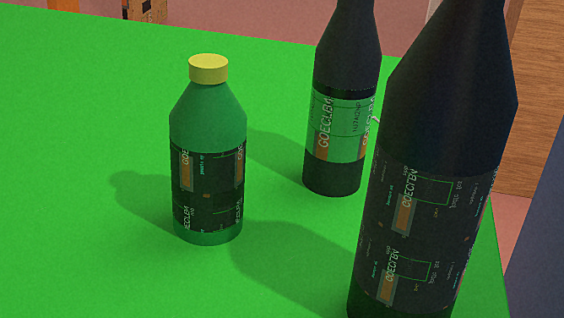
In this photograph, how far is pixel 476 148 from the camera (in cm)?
32.2

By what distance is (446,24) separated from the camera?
31.1cm

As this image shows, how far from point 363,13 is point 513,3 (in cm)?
122.9

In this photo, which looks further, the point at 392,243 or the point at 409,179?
the point at 392,243

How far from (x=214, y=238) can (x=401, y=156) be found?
0.686ft

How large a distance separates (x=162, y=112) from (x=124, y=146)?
0.295ft

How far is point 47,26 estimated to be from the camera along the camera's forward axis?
917 millimetres

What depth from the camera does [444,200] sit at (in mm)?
339

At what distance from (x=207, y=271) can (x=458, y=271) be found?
0.647ft

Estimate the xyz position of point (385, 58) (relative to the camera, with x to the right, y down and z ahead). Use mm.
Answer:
(159, -154, 897)

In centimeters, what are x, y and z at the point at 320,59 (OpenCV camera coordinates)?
(3.4, -8.7, 50.9)

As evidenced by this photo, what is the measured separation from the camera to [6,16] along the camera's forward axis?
0.94 meters

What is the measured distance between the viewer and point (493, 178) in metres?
0.35

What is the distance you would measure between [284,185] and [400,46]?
2.29 meters

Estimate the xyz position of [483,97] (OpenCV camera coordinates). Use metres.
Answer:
(0.107, -0.033, 0.311)

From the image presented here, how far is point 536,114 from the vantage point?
157.1 centimetres

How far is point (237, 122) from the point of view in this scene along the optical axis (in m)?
0.45

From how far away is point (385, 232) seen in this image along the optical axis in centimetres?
36.8

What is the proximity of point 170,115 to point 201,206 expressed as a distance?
3.08 inches
